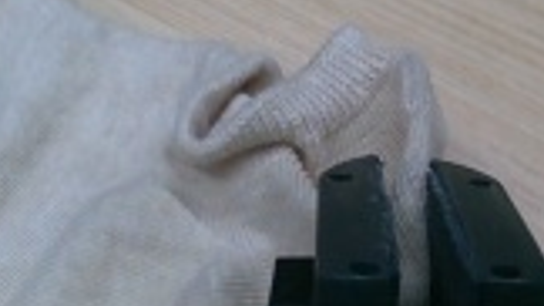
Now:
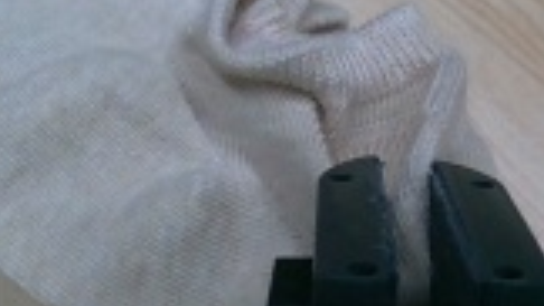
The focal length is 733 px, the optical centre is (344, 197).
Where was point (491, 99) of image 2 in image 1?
out of view
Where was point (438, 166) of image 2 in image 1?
on the gripper
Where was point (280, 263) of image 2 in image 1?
on the gripper
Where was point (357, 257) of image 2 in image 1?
on the gripper
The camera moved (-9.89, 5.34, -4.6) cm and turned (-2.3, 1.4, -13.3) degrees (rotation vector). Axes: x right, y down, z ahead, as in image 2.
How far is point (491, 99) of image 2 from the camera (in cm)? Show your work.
Same point in image 1: out of view, so can't triangulate
Depth: about 15.7 cm
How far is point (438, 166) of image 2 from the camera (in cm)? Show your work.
Same point in image 1: it moves with the camera, so can't triangulate
Depth: about 10.3 cm
